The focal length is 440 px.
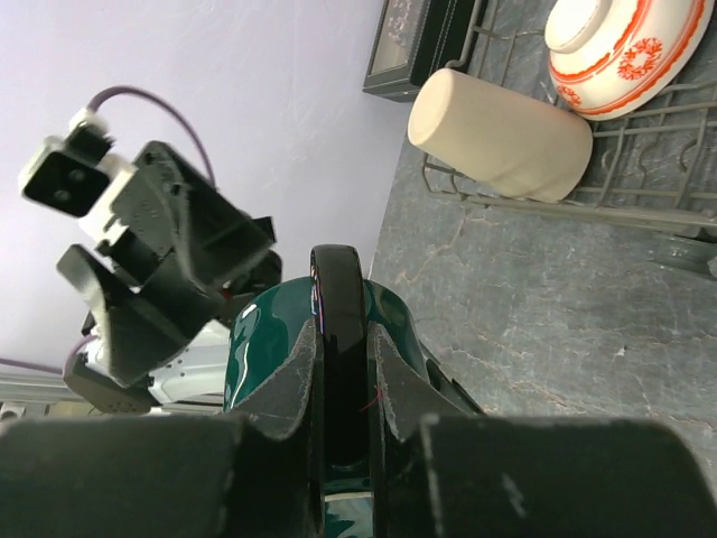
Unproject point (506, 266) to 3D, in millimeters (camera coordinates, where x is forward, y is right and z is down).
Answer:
(448, 154, -4)

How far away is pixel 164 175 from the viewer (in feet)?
0.874

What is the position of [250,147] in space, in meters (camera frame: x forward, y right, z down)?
(0.789, -0.191, -0.221)

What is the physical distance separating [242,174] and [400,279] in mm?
352

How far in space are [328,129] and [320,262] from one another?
72.3cm

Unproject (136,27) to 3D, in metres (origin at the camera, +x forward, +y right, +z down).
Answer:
(0.695, -0.354, -0.389)

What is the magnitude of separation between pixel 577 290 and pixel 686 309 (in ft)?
0.291

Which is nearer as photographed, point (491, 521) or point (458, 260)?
point (491, 521)

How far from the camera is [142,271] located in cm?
31.0

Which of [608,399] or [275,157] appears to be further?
[275,157]

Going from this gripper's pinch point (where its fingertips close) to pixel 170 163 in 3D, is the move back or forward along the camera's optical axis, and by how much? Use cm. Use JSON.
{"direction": "forward", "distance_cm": 11.6}

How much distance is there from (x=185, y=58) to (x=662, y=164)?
2.335 ft

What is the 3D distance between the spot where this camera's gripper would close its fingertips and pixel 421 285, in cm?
48.0

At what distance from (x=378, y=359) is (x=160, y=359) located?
19.8 cm

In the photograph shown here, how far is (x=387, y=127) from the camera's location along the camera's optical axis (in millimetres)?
839

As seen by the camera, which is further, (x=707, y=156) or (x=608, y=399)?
(x=608, y=399)

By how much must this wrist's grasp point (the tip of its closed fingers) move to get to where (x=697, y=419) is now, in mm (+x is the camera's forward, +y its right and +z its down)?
(107, 203, 68)

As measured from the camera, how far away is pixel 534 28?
18.38 inches

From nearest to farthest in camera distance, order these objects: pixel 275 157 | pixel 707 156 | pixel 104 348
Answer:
1. pixel 104 348
2. pixel 707 156
3. pixel 275 157

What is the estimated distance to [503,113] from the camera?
32.0 centimetres

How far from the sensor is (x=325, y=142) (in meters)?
0.820

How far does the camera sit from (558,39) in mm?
315

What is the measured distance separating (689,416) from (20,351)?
96.2cm

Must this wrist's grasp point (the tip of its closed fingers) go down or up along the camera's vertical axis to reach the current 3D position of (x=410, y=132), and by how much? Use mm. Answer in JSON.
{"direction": "up", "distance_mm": 132}

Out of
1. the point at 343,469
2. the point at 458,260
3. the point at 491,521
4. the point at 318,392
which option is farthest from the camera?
the point at 458,260

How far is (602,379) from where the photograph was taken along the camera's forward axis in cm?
32.1

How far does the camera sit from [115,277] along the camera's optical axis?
0.290 m
